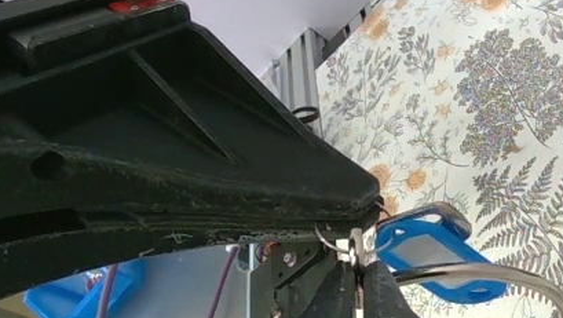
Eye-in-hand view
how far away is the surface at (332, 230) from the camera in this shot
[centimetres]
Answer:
I'd say 15.9 centimetres.
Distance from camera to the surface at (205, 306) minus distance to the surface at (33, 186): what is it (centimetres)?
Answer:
Roughly 53.7 centimetres farther from the camera.
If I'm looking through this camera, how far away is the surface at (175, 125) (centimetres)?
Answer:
That's 17.1 centimetres.
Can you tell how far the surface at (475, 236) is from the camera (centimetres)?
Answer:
Roughly 40.8 centimetres from the viewpoint.
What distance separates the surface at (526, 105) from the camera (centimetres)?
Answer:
It's roughly 43.1 centimetres from the lens.
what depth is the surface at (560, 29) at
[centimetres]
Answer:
43.8 centimetres or so.
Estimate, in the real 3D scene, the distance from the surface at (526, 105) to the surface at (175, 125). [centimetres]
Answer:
33.7 centimetres
